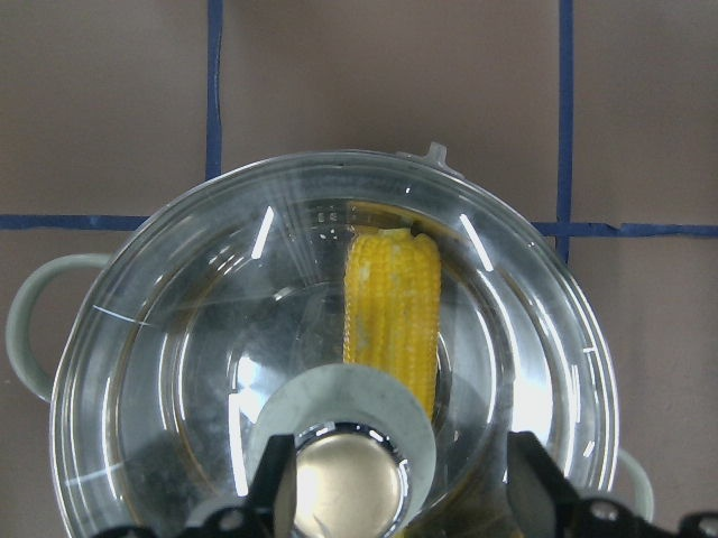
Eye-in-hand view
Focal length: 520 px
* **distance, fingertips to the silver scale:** not found
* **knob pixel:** (348,481)
